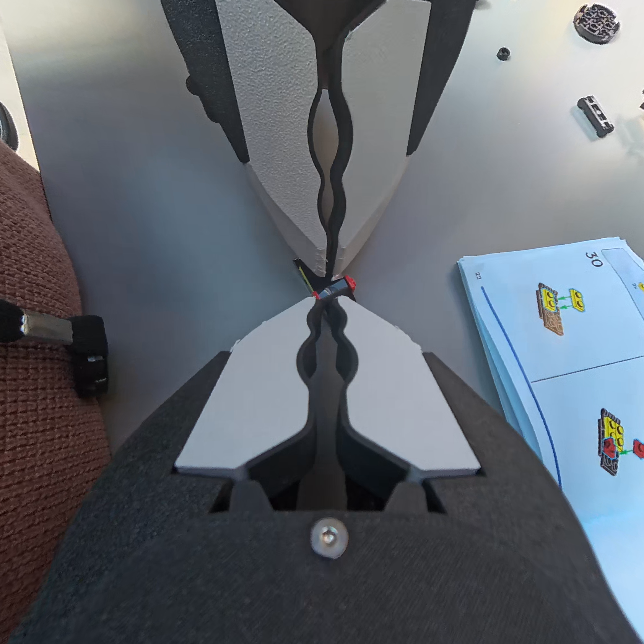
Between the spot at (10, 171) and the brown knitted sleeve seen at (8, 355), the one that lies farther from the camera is the spot at (10, 171).
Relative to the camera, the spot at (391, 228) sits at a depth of 172 millimeters.
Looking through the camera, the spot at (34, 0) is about 196 millimeters away.
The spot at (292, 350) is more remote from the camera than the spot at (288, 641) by 56 millimeters.
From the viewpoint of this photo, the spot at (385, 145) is 110 millimeters away.
